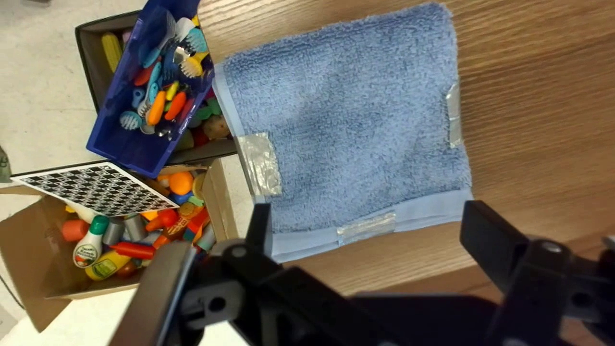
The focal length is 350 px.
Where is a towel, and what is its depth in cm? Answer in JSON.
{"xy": [340, 88], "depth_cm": 23.0}
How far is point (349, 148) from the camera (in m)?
0.24
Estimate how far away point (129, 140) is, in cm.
69.5
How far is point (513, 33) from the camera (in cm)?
25.5
